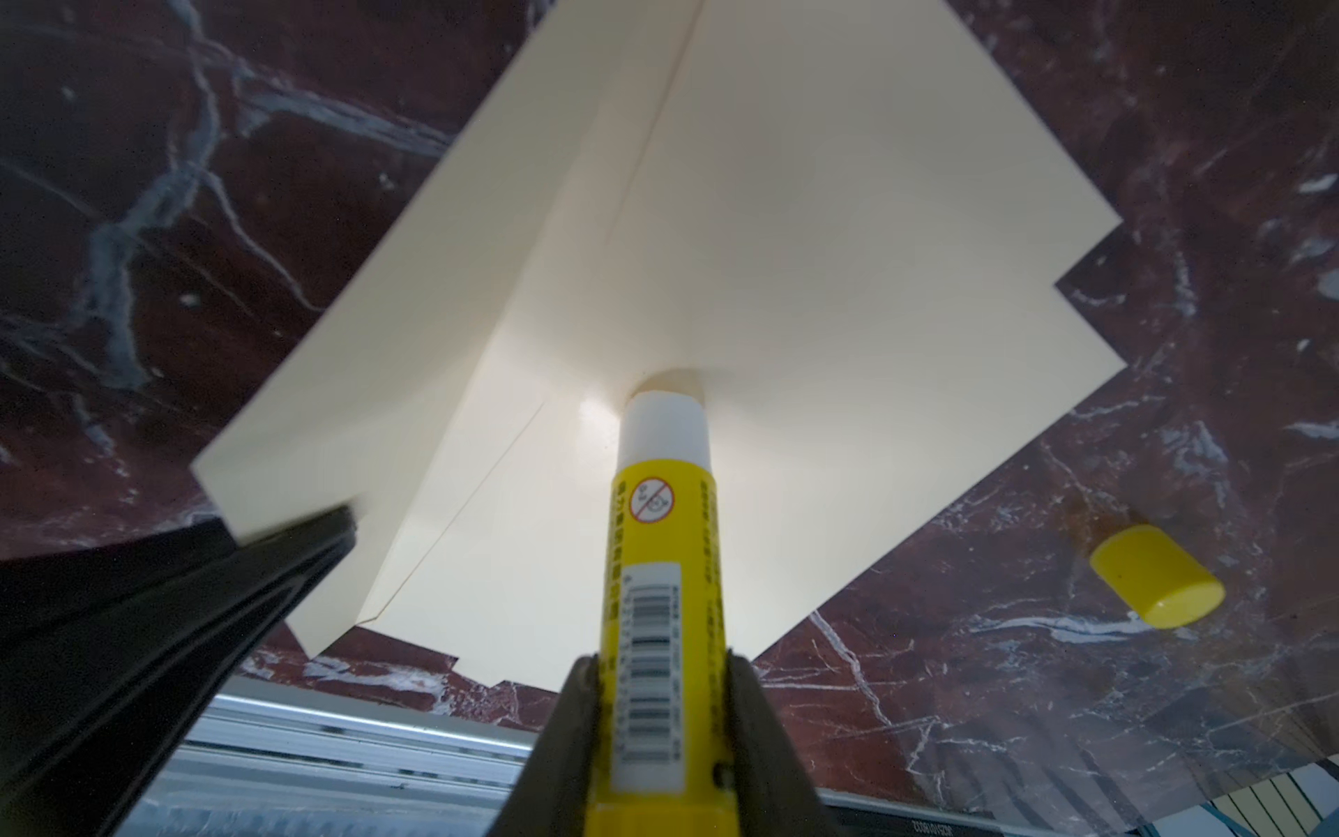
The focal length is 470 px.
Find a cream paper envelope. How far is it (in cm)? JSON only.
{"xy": [858, 219], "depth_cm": 10.6}
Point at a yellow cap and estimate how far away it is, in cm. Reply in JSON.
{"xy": [1151, 570], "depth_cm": 16.8}
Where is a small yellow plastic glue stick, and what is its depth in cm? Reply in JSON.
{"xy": [662, 765], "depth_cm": 7.0}
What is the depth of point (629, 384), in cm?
12.4
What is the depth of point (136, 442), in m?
0.12
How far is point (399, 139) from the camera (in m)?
0.09
